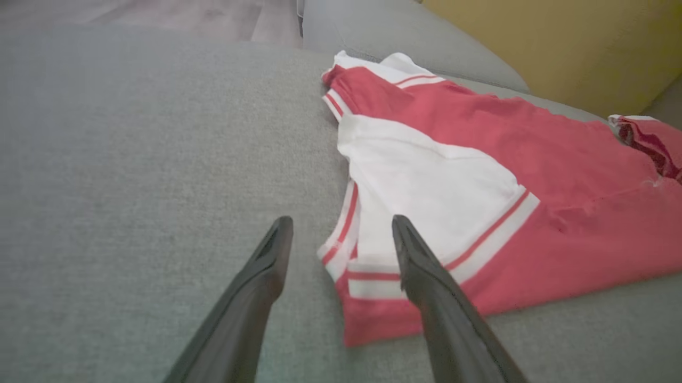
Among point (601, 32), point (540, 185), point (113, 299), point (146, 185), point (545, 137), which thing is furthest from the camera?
point (601, 32)

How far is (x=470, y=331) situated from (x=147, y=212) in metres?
0.152

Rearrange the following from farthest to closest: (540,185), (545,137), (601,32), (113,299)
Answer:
(601,32)
(545,137)
(540,185)
(113,299)

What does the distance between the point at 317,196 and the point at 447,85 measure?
238 mm

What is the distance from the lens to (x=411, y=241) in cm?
9.3

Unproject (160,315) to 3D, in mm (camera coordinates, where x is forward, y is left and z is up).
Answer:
(108, 77, -48)

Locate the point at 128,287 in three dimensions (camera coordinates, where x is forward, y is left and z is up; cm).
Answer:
(11.1, 9.4, -3.8)

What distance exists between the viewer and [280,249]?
8.5cm

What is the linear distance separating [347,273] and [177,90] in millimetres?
203

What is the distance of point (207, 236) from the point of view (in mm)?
133

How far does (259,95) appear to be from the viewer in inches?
8.89

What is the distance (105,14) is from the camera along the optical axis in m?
1.224

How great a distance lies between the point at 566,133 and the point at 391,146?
287 millimetres

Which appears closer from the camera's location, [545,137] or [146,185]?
[146,185]

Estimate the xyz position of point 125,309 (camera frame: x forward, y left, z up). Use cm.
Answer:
(10.6, 9.1, -4.6)

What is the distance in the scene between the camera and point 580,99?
646 mm

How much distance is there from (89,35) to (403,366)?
420 millimetres

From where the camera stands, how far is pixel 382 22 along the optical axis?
67.2 cm

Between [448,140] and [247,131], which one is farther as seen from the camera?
[448,140]

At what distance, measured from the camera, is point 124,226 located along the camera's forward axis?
126 millimetres

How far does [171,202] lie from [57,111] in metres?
0.124

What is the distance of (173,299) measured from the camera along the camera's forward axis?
0.113 meters

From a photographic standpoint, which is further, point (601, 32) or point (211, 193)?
point (601, 32)
